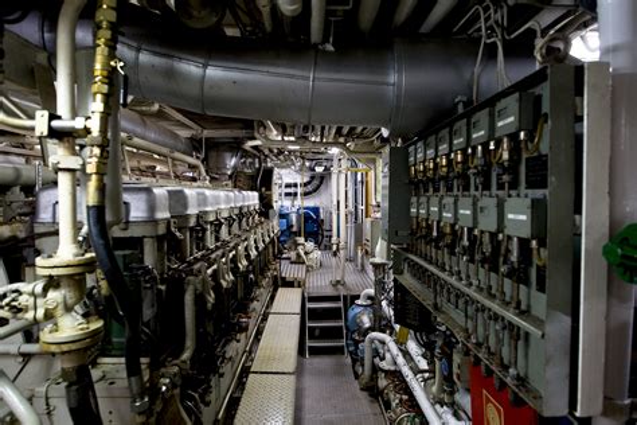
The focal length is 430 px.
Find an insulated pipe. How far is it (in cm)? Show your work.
Pixel: (297, 77)
Opposite edges: (11, 28), (527, 73)
Apparent span = sqrt((527 - 11)**2 + (73 - 28)**2) = 518 px
True span ~ 255.6 cm
Depth = focal length * true span / apparent span = 430 * 255.6 / 518 = 212.2 cm
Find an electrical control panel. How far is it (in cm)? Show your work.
Pixel: (501, 236)
Opposite edges: (501, 93), (515, 402)
Apparent span = sqrt((515 - 501)**2 + (402 - 93)**2) = 309 px
True span ~ 121.4 cm
Depth = focal length * true span / apparent span = 430 * 121.4 / 309 = 168.9 cm
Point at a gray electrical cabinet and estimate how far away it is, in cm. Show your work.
Pixel: (395, 197)
Opposite edges: (395, 148), (395, 244)
Apparent span = 244 - 148 = 96 px
True span ~ 63.7 cm
Depth = focal length * true span / apparent span = 430 * 63.7 / 96 = 285.3 cm
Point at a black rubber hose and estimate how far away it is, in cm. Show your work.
Pixel: (120, 296)
Opposite edges: (94, 206), (143, 398)
Apparent span = sqrt((143 - 94)**2 + (398 - 206)**2) = 198 px
True span ~ 69.1 cm
Depth = focal length * true span / apparent span = 430 * 69.1 / 198 = 150.1 cm
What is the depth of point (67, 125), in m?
1.445
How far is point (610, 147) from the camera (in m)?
1.388
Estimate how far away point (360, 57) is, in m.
2.124
